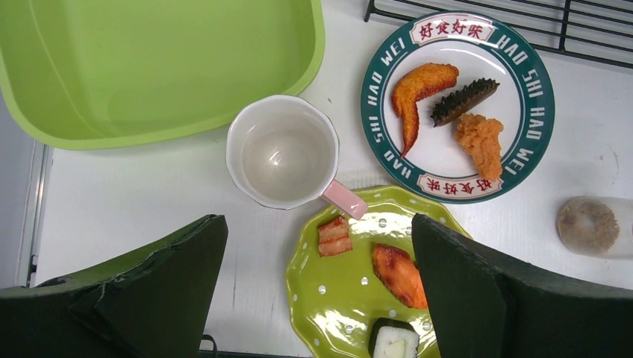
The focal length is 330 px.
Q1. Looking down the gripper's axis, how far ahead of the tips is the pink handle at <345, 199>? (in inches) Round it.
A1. 3 inches

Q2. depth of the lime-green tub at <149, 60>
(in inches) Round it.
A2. 14 inches

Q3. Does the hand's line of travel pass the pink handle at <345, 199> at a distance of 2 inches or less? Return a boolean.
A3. false

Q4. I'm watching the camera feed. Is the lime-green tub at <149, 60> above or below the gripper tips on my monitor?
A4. above

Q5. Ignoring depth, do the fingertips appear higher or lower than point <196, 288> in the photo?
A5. higher

